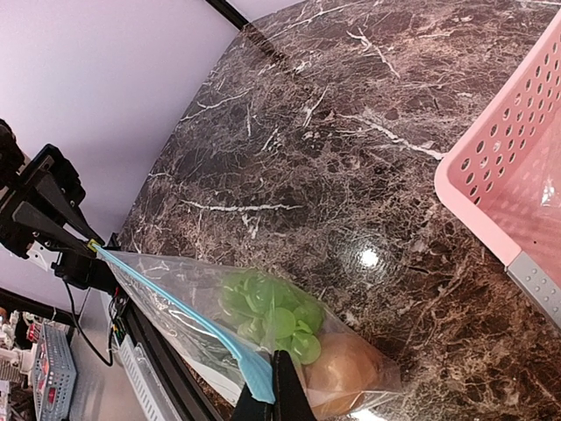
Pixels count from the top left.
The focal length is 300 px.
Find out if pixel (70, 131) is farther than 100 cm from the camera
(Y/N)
N.

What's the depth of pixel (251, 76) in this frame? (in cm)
55.1 cm.

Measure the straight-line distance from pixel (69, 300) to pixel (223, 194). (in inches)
24.5 in.

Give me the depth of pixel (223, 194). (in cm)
43.4 cm.

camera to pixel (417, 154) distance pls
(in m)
0.249 m.

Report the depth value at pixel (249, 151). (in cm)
43.7 cm.

